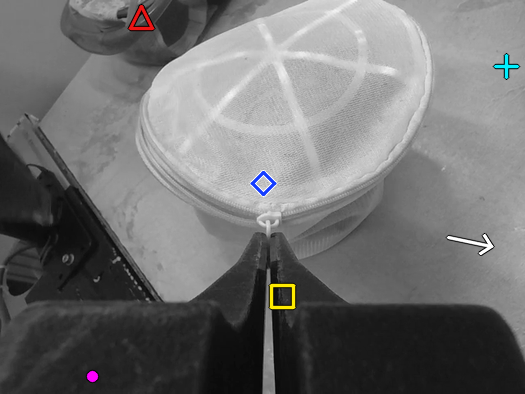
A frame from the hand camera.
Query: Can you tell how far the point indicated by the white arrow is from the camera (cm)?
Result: around 22.1 cm
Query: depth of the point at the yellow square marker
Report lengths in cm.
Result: around 8.2 cm
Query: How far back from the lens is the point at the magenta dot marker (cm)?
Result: around 3.0 cm
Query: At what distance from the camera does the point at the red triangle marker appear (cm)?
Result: around 39.1 cm
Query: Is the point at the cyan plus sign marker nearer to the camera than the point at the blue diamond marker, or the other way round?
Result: the point at the blue diamond marker
